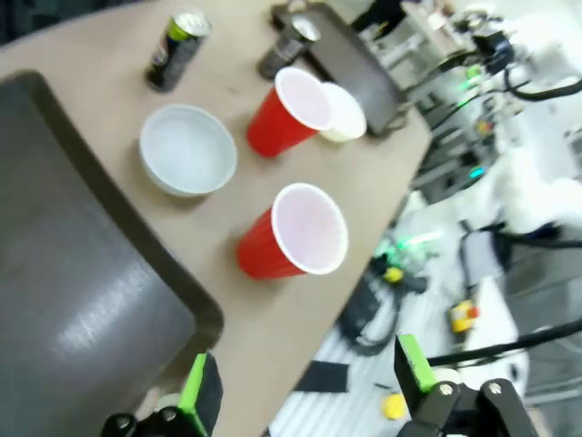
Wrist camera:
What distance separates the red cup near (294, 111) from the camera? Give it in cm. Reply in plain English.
From the lens, the red cup near (294, 111) is about 39.4 centimetres away.
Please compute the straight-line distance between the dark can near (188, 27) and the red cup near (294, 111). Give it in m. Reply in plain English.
Going straight from the dark can near (188, 27) to the red cup near (294, 111) covers 0.165 metres.
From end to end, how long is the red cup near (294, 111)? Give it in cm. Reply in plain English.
End to end, the red cup near (294, 111) spans about 11.8 centimetres.
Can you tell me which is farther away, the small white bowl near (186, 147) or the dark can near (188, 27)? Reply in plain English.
Looking at the small white bowl near (186, 147) and the dark can near (188, 27), the one further back is the small white bowl.
